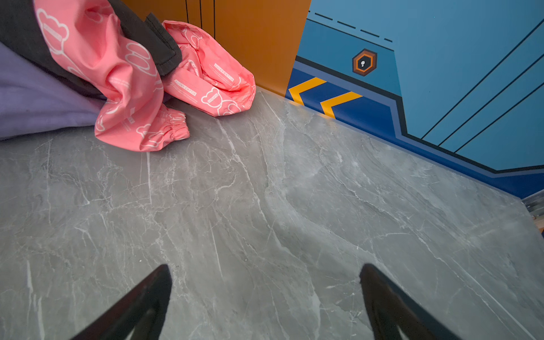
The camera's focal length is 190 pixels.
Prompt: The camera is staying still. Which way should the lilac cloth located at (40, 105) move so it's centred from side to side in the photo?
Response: right

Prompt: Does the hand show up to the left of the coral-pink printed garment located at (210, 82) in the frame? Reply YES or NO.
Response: NO

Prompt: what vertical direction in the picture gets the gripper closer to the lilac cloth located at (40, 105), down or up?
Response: up

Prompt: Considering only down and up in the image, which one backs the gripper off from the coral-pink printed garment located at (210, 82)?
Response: down

